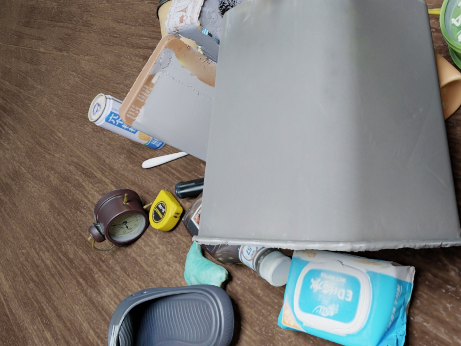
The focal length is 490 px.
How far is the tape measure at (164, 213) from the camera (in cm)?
76.9
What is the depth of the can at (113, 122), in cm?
83.2
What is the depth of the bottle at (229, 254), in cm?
61.7
